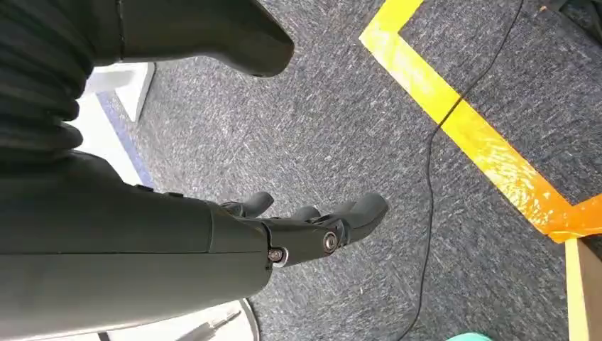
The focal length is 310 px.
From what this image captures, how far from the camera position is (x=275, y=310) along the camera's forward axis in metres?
0.84

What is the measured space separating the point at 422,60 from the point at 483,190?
0.22 metres

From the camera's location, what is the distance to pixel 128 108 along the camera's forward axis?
43.50 inches

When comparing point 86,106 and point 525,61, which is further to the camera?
point 86,106

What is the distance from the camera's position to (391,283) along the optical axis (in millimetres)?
599

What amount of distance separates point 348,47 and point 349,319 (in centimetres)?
56.7

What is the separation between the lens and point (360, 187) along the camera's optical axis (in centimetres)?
59.5

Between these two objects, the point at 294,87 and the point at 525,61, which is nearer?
the point at 525,61

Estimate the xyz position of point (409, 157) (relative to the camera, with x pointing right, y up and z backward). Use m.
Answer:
(0.185, 0.026, -0.524)

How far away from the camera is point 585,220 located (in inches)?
15.70

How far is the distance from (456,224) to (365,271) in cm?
21.2

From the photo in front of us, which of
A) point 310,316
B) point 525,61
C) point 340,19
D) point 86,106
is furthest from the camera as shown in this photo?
point 86,106

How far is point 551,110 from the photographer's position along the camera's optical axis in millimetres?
396

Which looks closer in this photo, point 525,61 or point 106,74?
point 525,61

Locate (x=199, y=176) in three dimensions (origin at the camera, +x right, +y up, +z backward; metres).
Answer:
(-0.307, -0.011, -0.924)

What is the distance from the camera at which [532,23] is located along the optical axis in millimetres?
389

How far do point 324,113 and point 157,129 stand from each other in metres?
0.67

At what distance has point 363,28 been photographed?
528 millimetres

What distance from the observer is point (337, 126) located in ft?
1.97

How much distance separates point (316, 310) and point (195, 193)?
504 mm

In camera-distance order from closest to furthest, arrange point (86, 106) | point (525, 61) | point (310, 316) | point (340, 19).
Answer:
point (525, 61)
point (340, 19)
point (310, 316)
point (86, 106)

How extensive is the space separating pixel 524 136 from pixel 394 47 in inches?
9.21

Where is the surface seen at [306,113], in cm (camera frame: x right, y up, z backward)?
(0.9, 12.3, -63.9)
